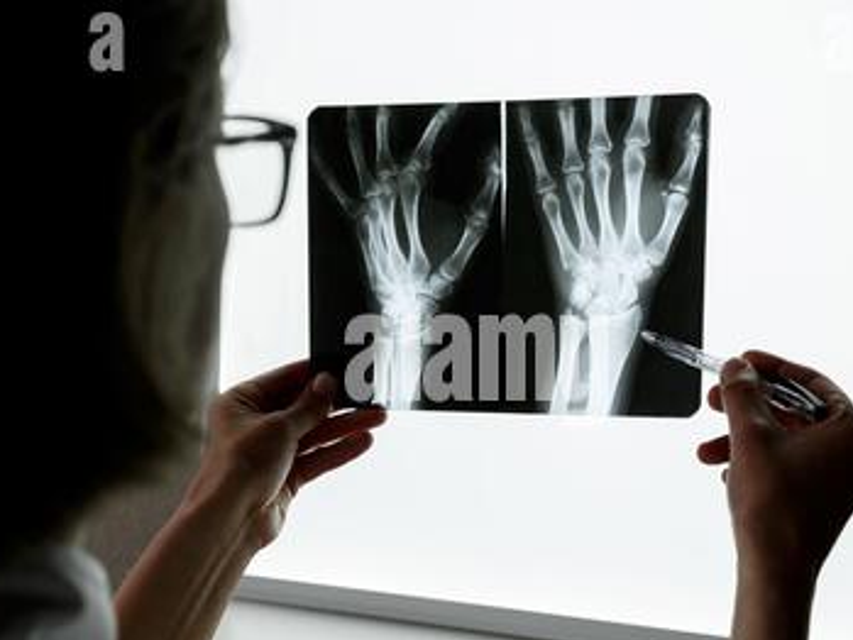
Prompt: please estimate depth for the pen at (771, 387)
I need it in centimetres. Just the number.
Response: 108.4

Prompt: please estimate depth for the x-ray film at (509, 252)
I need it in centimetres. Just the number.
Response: 118.0

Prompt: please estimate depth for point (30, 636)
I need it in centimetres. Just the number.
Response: 79.6

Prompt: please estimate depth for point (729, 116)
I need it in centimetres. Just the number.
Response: 119.8

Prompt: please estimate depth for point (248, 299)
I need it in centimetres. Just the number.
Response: 137.8

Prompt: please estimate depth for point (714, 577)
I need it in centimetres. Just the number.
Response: 124.5

